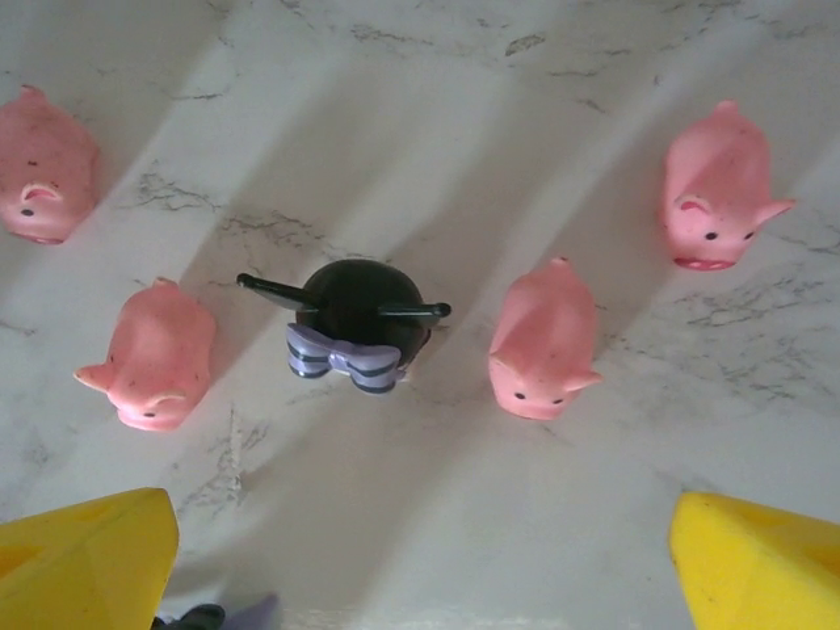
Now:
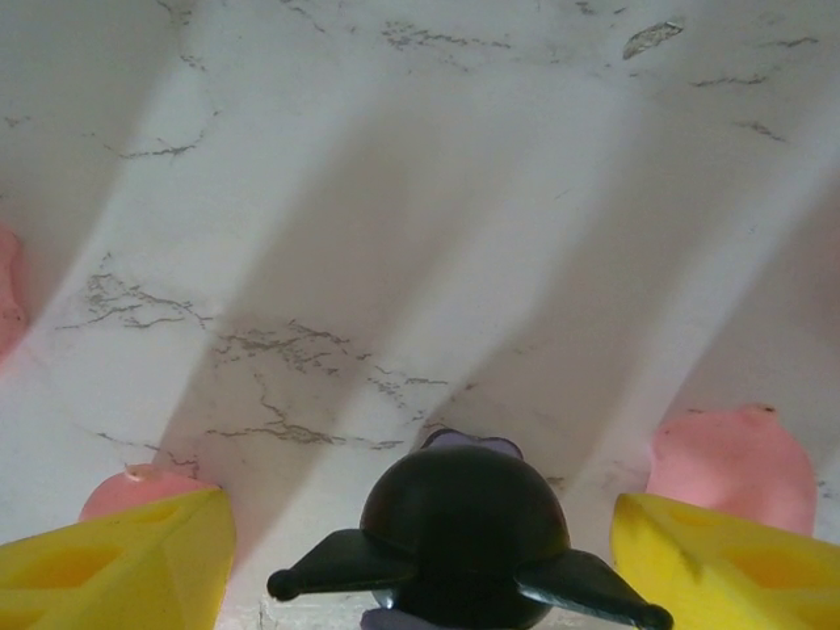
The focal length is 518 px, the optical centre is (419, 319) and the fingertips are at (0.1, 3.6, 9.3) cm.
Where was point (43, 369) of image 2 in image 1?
[103, 234]
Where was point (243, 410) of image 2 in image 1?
[234, 269]
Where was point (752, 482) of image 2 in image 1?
[548, 300]
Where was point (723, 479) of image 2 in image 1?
[532, 299]
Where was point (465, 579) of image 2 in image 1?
[352, 308]
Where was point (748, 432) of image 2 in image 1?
[550, 271]
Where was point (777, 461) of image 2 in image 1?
[565, 288]
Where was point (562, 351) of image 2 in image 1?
[453, 240]
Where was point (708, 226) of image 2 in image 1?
[554, 165]
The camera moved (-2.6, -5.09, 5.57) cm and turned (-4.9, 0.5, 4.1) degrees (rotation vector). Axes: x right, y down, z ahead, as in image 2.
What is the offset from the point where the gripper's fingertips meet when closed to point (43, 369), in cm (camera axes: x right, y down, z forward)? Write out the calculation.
Same point in image 1: (103, 234)
Lens distortion: small
Corrected for the turn = (103, 234) rotated by (4.9, -0.5, -4.1) degrees = (85, 211)
Parallax in y = 211 - 369 = -158 px
Pixels from centre = 211 - 319 = -108 px
Depth = (focal length * move down - pixels from centre * move ahead) / parallax = (518 * (-5.09) - (-108) * 5.57) / (-158) = (-2636.62 - (-601.56)) / (-158) = -2035.06 / (-158) = 12.9 cm
Right of the camera = (x - centre x) * depth / focal length = (43 - 419) * 12.9 / 518 = -9.4 cm
Down from the camera = (y - centre y) * depth / focal length = (369 - 319) * 12.9 / 518 = 1.2 cm
Offset = (right, down, depth) - fingertips = (-9.4, 1.2, 12.9) - (0.1, 3.6, 9.3) = (-9.5, -2.4, 3.6) cm
Between the fingers? no
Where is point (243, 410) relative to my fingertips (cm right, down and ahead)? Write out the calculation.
Same point in image 1: (234, 269)
Lens distortion: small
Corrected for the turn = (234, 269) rotated by (4.9, -0.5, -4.1) degrees = (222, 237)
Parallax in y = 237 - 410 = -173 px
Pixels from centre = 237 - 319 = -82 px
Depth = (focal length * move down - pixels from centre * move ahead) / parallax = (518 * (-5.09) - (-82) * 5.57) / (-173) = (-2636.62 - (-456.74)) / (-173) = -2179.88 / (-173) = 12.6 cm
Right of the camera = (x - centre x) * depth / focal length = (243 - 419) * 12.6 / 518 = -4.3 cm
Down from the camera = (y - centre y) * depth / focal length = (410 - 319) * 12.6 / 518 = 2.2 cm
Offset = (right, down, depth) - fingertips = (-4.3, 2.2, 12.6) - (0.1, 3.6, 9.3) = (-4.4, -1.4, 3.3) cm
Between the fingers? no
